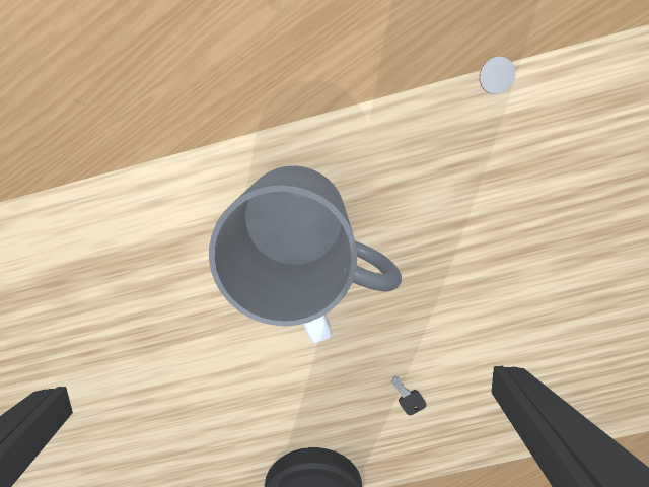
(1) Tell me the distance from the camera to the key at (409, 398).
A: 16 cm
B: 34 cm
Solution: B
(2) depth from camera for the spot at pixel (586, 103)
A: 28 cm
B: 55 cm
Solution: A
(3) camera distance: the spot at pixel (352, 49) less than the spot at pixel (514, 320)?
A: Yes
B: No
Solution: A
(4) Quick one: depth of the coin at (497, 75)?
A: 14 cm
B: 27 cm
C: 52 cm
D: 7 cm
Solution: B
(5) Checking: how far is the spot at pixel (362, 453) from my camera right now?
A: 69 cm
B: 131 cm
C: 36 cm
Solution: C
